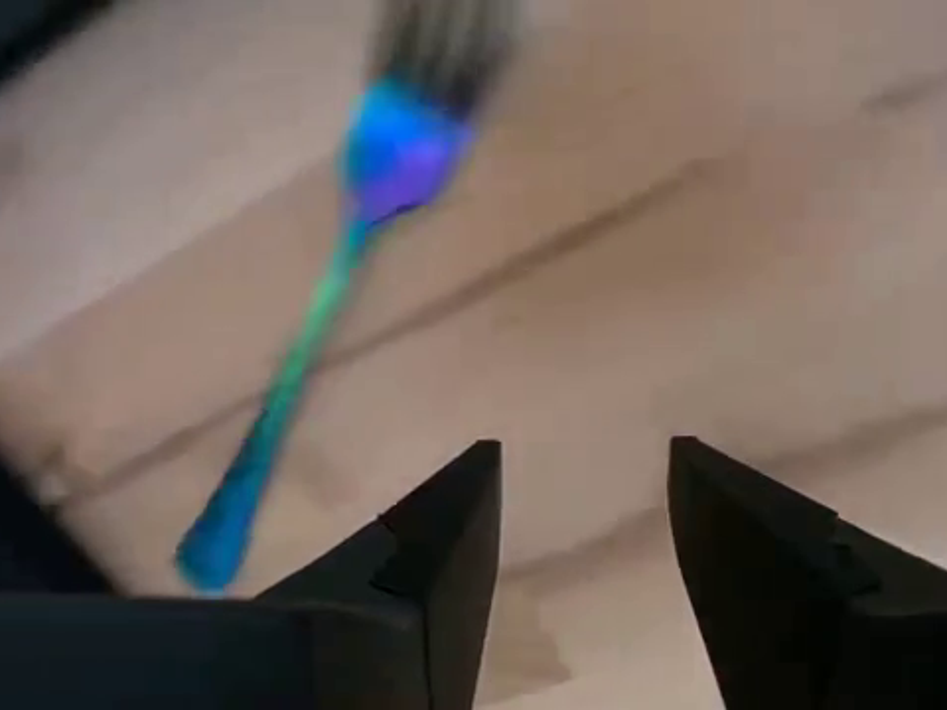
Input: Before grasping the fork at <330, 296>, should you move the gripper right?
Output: no
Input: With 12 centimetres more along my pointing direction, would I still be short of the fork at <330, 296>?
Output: no
